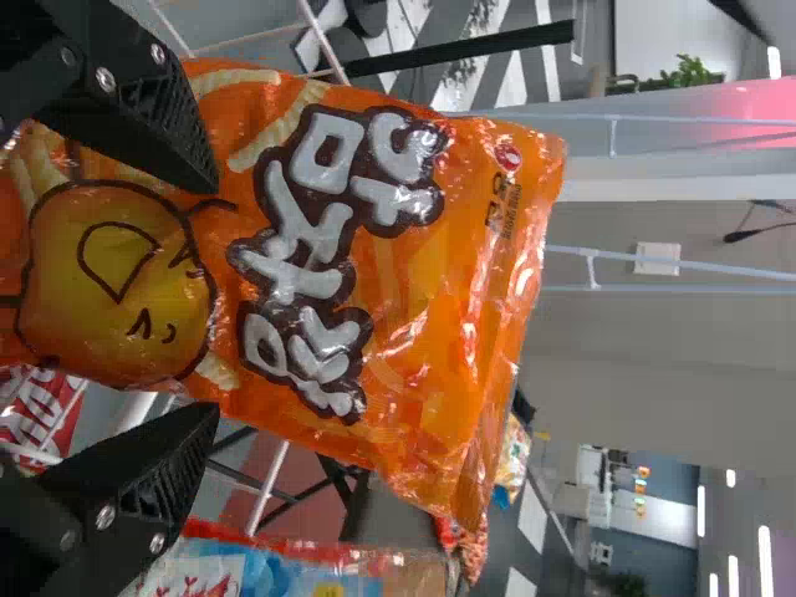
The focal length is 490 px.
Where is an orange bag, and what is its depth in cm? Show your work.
Location: (343, 299)
Edges: (226, 412), (304, 80)
Apparent span = sqrt((304 - 226)**2 + (412 - 80)**2) = 341 px
Actual span ~ 12.9 cm
Distance from the camera = focal length * actual span / apparent span = 490 * 12.9 / 341 = 18.5 cm
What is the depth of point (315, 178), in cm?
17.6
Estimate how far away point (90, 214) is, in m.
0.17
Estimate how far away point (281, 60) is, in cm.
166.6
